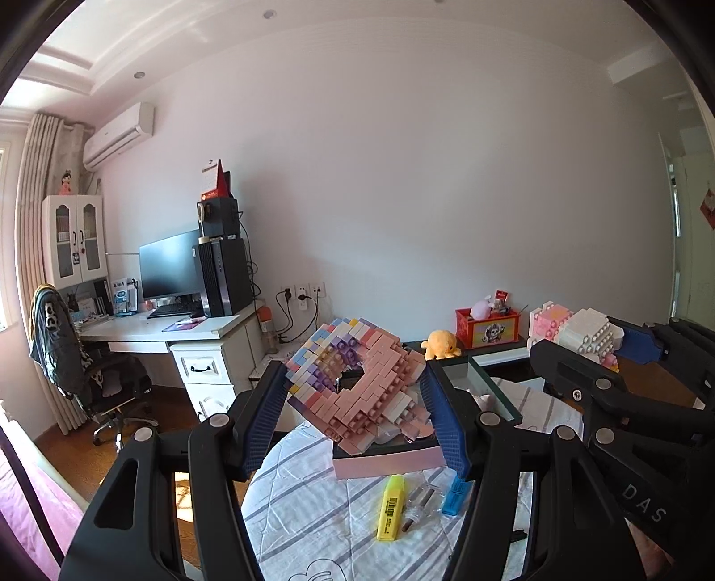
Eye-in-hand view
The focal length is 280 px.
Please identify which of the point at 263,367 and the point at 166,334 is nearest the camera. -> the point at 166,334
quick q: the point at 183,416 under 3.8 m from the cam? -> yes
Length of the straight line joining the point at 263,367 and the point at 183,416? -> roughly 0.88 m
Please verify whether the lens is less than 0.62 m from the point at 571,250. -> no
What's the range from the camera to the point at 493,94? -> roughly 1.24 m
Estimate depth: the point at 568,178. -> roughly 1.31 m
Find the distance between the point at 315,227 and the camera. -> roughly 1.47 m
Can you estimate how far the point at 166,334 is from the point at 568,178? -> roughly 2.54 m
